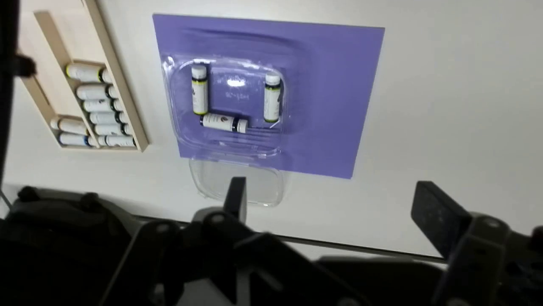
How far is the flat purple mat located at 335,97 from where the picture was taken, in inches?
19.0 inches
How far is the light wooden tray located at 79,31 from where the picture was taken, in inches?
19.4 inches
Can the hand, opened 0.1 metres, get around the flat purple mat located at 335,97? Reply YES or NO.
NO
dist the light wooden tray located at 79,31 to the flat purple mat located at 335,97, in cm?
41.6 centimetres
